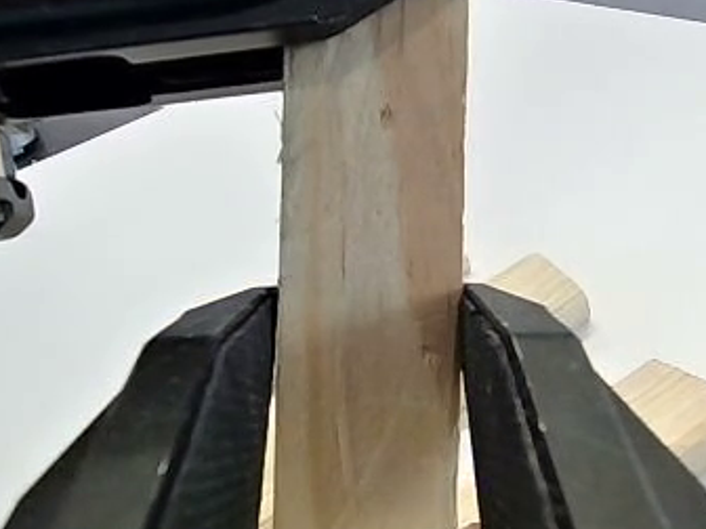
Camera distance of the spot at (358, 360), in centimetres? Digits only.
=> 10.1
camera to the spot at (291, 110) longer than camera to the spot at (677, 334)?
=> nope
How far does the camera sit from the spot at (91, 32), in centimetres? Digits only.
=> 7.2
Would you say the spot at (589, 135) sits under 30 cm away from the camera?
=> nope
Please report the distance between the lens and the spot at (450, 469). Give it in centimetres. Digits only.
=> 10.4
